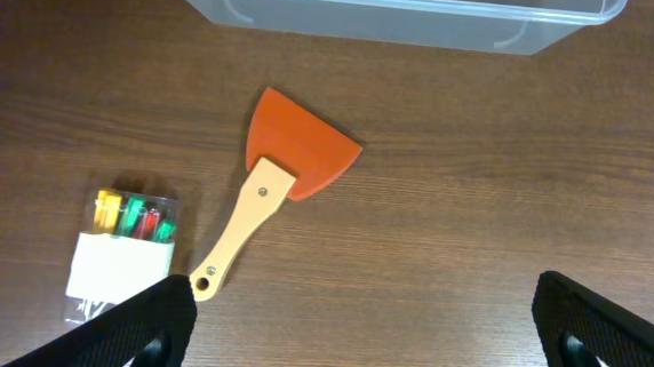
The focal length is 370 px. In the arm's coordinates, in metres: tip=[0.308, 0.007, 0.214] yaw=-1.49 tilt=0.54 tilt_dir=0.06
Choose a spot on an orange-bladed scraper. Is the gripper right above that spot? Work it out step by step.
Orange-bladed scraper: pixel (301, 153)
Going straight down, the gripper lands at: (362, 224)
Gap right in the picture ≈ -0.052 m
Gap up in the picture ≈ 0.059 m
Picture right, in the arm's axes = (cos(yaw), sin(yaw)) = (cos(-1.49), sin(-1.49)) = (0.081, -0.997)
Picture up, in the arm's axes = (-sin(yaw), cos(yaw)) = (0.997, 0.081)
Move = gap right × picture right + gap up × picture up = -0.052 × (0.081, -0.997) + 0.059 × (0.997, 0.081) = (0.055, 0.057) m
Goal = tip + move = (0.308, 0.007) + (0.055, 0.057) = (0.363, 0.064) m
Distance to move = √(0.055² + 0.057²) = 0.079 m
Lined up (within 0.02 m)? 0.079 ≥ 0.02, so no
